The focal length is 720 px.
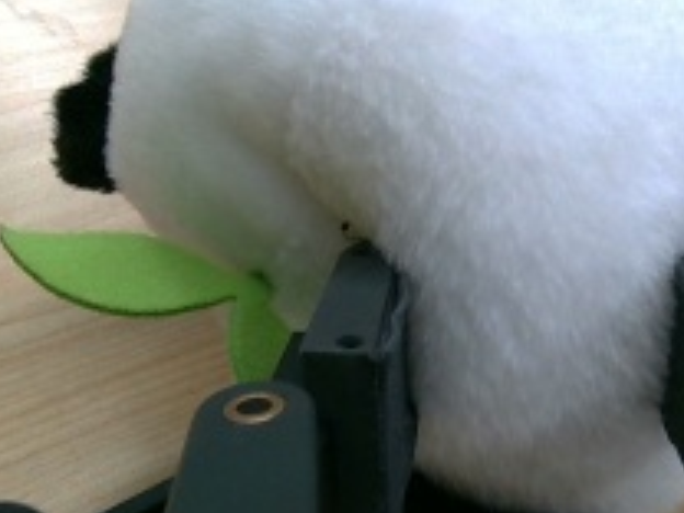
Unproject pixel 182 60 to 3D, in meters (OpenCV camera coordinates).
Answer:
(-0.021, -0.026, 0.102)

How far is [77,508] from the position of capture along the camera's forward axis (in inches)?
5.94

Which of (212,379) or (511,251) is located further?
(212,379)

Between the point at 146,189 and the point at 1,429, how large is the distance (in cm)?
6.9

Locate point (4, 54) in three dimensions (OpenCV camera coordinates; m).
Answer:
(-0.099, -0.060, 0.234)

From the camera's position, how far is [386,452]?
0.076 metres

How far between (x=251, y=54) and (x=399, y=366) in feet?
0.167

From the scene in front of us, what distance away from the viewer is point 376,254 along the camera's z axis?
0.308 ft

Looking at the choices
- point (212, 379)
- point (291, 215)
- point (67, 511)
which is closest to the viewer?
point (291, 215)

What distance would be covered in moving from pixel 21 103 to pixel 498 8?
6.62 inches

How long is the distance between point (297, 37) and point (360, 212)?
0.027 m

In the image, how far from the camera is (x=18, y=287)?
0.182 meters

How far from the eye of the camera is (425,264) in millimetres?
88

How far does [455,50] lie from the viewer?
0.311 ft

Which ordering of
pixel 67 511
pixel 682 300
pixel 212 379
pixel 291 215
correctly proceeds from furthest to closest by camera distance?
pixel 212 379
pixel 67 511
pixel 291 215
pixel 682 300

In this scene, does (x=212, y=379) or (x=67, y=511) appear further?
(x=212, y=379)

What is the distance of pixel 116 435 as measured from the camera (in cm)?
16.1

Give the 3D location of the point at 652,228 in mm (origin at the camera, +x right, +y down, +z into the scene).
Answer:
(38, -4, 83)

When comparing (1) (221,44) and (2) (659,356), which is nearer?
(2) (659,356)

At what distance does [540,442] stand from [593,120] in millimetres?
46

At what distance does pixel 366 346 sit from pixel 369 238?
0.026 m

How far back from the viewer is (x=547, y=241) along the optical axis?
0.092m

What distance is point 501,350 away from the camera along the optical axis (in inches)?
3.74
